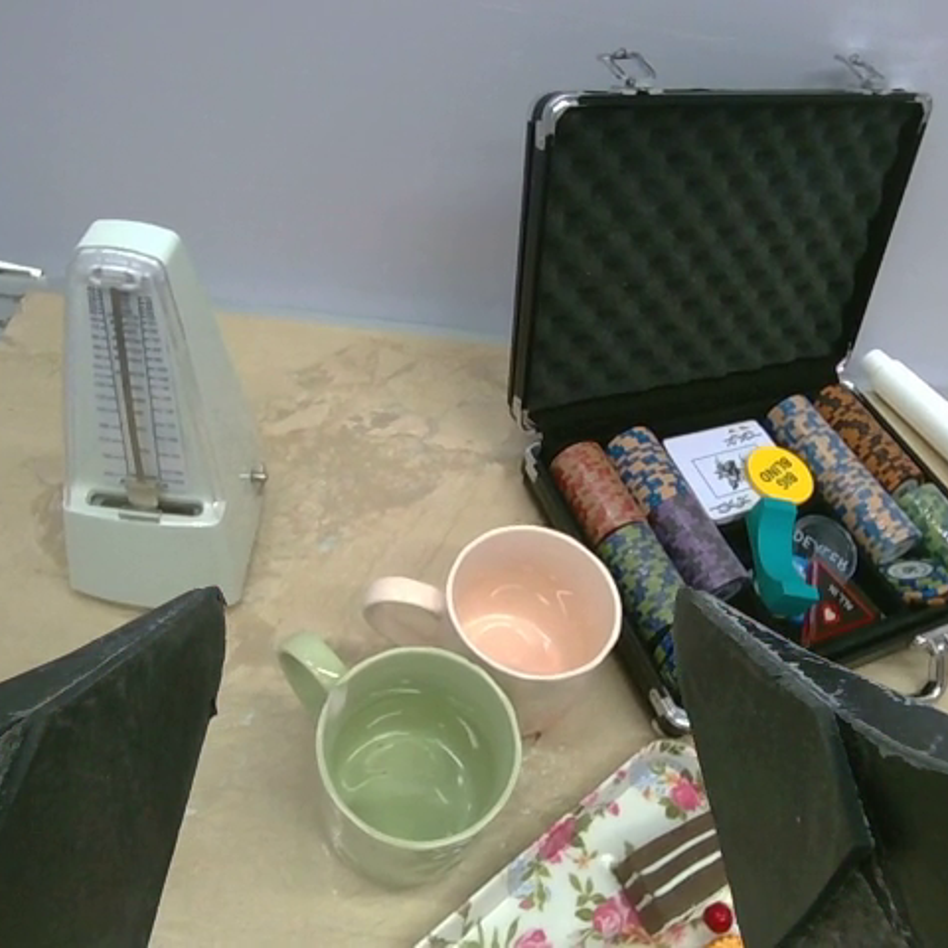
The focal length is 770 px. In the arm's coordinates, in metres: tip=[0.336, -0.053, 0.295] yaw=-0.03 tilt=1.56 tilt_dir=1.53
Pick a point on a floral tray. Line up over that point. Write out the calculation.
Floral tray: at (557, 897)
Going straight down, the gripper lands at: (369, 923)
Offset right in the picture ~ 0.091 m
Offset up in the picture ~ 0.013 m
Picture right, in the arm's axes = (cos(yaw), sin(yaw)) = (cos(-0.03), sin(-0.03)) = (1.000, -0.030)
Picture up, in the arm's axes = (-sin(yaw), cos(yaw)) = (0.030, 1.000)
Move = offset right * picture right + offset up * picture up = 0.091 * (1.000, -0.030) + 0.013 * (0.030, 1.000) = (0.091, 0.010) m
Goal = tip + move = (0.336, -0.053) + (0.091, 0.010) = (0.427, -0.043) m
Distance to move = sqrt(0.091**2 + 0.010**2) = 0.092 m
Lined up before the move (within 0.02 m)? 0.092 >= 0.02, so no
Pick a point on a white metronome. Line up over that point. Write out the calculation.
White metronome: at (166, 459)
Going straight down, the gripper lands at: (369, 923)
Offset right in the picture ~ -0.121 m
Offset up in the picture ~ 0.179 m
Picture right, in the arm's axes = (cos(yaw), sin(yaw)) = (cos(-0.03), sin(-0.03)) = (1.000, -0.030)
Picture up, in the arm's axes = (-sin(yaw), cos(yaw)) = (0.030, 1.000)
Move = offset right * picture right + offset up * picture up = -0.121 * (1.000, -0.030) + 0.179 * (0.030, 1.000) = (-0.116, 0.183) m
Goal = tip + move = (0.336, -0.053) + (-0.116, 0.183) = (0.220, 0.130) m
Distance to move = sqrt((-0.116)**2 + 0.183**2) = 0.217 m
Lined up before the move (within 0.02 m)? 0.217 >= 0.02, so no
